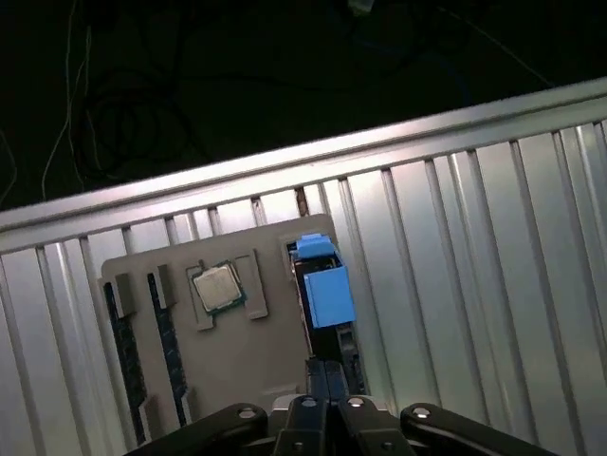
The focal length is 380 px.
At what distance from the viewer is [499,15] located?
109.6 cm

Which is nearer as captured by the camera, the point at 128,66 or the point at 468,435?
the point at 468,435

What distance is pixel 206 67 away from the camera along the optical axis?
3.707 ft

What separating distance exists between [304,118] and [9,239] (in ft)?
2.948

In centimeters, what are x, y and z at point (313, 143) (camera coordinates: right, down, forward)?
(0.9, -7.9, 33.4)

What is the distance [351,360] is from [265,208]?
0.605 ft

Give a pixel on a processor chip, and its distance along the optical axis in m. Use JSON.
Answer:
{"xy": [217, 286], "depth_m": 0.315}

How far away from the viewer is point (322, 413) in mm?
103

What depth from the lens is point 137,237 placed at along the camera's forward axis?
0.334 m

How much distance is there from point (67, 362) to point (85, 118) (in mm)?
1037

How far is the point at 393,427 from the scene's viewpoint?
98 mm

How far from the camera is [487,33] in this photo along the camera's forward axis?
43.18 inches

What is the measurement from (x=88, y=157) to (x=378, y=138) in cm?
109.0

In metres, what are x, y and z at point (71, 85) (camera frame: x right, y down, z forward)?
(-0.716, -0.456, 1.145)

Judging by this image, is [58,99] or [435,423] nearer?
[435,423]

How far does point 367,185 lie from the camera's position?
1.105 ft

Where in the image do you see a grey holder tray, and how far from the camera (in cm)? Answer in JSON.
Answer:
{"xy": [255, 351], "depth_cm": 32.9}

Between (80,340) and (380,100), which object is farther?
(380,100)

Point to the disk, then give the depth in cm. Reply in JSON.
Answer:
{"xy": [326, 291], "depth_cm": 17.6}

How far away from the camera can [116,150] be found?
3.727ft
